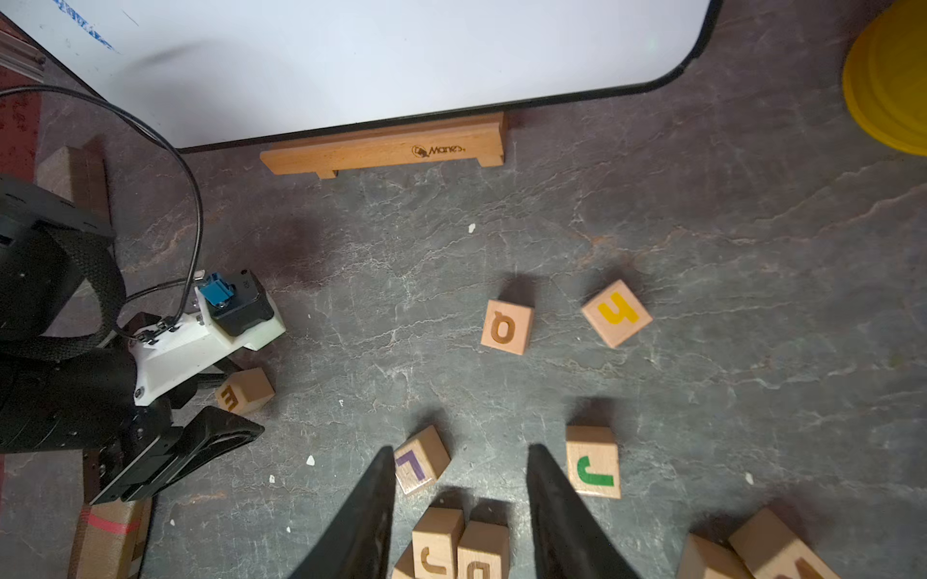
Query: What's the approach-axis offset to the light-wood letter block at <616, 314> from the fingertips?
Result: ~10.8 cm.
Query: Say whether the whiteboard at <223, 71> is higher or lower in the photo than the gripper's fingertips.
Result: Higher.
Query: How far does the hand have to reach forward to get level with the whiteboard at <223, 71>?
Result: ~19.1 cm.
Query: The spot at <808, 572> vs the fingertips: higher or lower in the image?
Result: Lower.
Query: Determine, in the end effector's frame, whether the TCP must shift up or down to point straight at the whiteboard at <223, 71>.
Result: Up.
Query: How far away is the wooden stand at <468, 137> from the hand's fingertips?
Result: ~17.5 cm.
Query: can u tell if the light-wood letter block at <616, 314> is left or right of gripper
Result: Right.
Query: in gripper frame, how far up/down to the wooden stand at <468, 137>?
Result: 7.3 cm up.
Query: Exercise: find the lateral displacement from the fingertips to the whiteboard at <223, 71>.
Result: 16.0 cm left.
